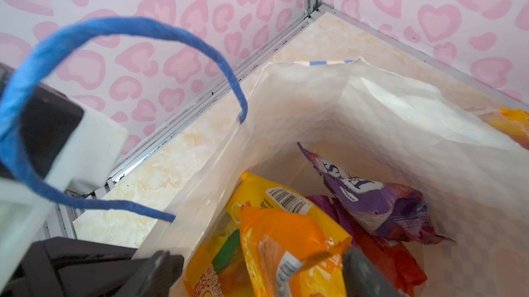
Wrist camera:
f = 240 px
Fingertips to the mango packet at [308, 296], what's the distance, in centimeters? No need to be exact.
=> approximately 6 centimeters
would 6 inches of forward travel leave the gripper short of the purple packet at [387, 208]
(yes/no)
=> no
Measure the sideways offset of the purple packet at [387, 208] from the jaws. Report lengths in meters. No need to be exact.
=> right by 0.12 meters
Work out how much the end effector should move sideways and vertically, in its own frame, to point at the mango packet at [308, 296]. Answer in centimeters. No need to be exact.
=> right by 3 centimeters, down by 5 centimeters
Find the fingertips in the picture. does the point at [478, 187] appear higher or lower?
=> higher
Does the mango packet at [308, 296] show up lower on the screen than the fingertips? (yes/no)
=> yes
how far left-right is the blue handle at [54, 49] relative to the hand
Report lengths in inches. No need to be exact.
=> left by 2 inches
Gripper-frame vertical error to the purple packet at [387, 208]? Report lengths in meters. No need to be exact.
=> down by 0.07 meters
